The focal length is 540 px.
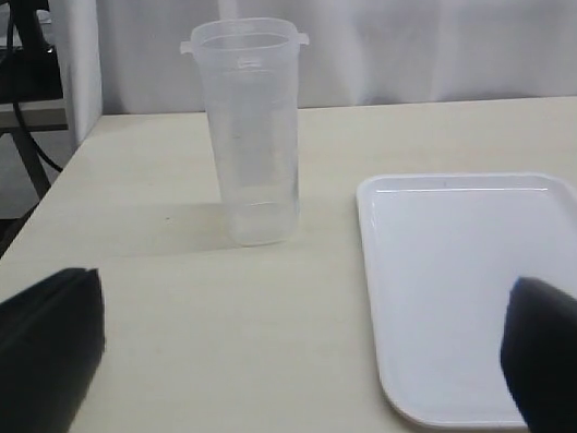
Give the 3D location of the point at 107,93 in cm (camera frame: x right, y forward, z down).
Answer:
(-22.6, 67.9, -15.5)

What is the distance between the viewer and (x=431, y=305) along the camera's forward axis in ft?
1.240

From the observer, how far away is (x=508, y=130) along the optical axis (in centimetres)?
59.7

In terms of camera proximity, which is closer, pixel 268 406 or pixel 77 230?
pixel 268 406

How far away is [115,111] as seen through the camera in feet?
2.270

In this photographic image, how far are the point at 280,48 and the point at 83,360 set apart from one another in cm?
30.1

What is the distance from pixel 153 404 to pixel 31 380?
0.269 metres

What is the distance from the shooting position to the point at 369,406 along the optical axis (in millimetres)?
316

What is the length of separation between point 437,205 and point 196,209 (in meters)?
0.220

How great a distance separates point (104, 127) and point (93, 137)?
3.0 cm

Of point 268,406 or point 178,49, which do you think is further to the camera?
point 178,49

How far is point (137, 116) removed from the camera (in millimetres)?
684

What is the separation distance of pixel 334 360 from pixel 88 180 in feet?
1.104

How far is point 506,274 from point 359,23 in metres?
0.353

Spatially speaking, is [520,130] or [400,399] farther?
[520,130]

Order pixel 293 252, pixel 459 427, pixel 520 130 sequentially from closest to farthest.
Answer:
pixel 459 427
pixel 293 252
pixel 520 130

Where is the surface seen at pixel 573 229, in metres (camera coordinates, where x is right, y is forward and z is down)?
(0.235, 0.439, 0.011)

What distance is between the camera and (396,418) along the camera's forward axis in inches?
12.15

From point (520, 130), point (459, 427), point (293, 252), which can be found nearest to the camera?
point (459, 427)

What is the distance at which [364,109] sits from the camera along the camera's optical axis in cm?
66.4

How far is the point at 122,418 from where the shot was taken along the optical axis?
0.322 meters

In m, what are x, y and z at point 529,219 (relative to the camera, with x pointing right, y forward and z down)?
(0.206, 0.454, 0.003)

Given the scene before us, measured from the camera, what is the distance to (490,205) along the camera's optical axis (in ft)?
1.557
